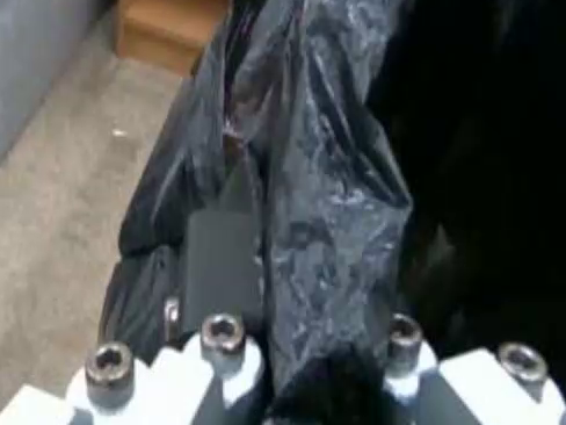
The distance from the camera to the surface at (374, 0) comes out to 11.4 cm.
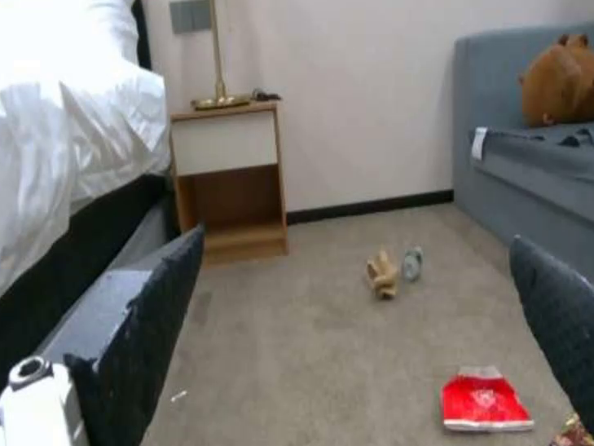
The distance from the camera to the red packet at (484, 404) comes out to 73.5 cm.
